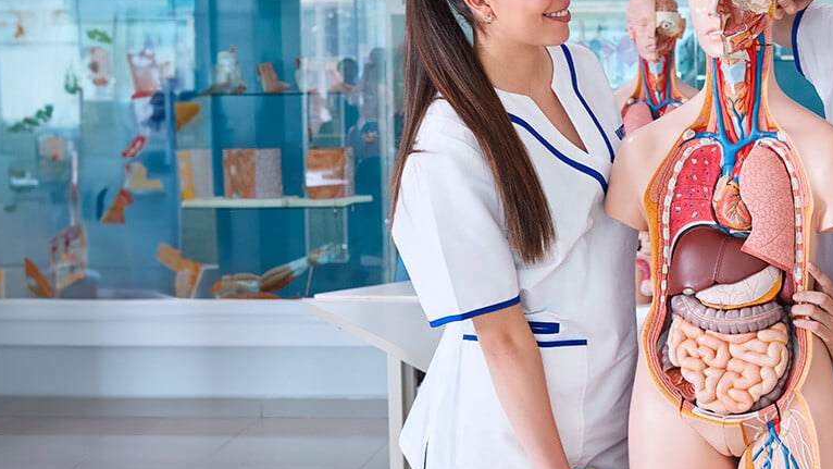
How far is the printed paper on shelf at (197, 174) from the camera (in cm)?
593.8
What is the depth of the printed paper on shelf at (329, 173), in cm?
583.6
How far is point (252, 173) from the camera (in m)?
5.875
